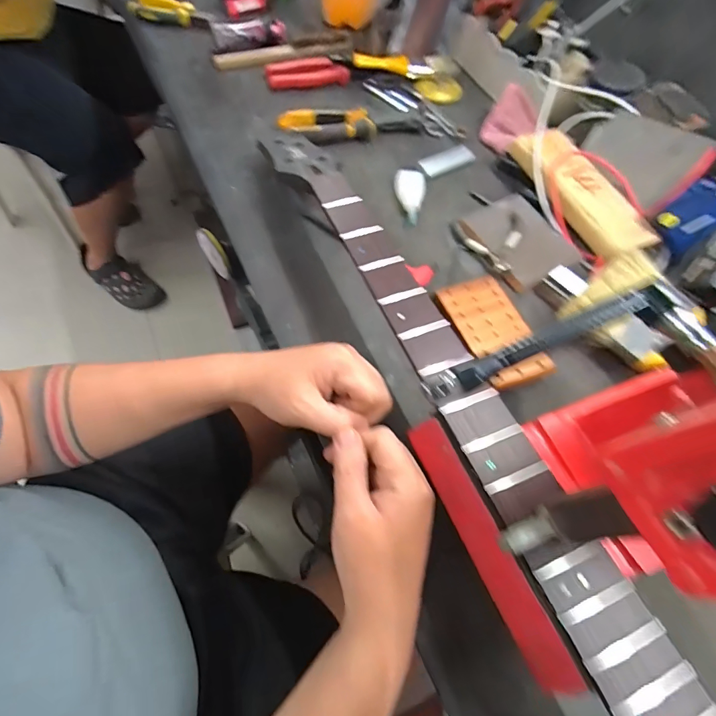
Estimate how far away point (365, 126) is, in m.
0.565
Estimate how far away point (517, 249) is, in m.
0.483
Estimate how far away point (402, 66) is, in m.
0.631
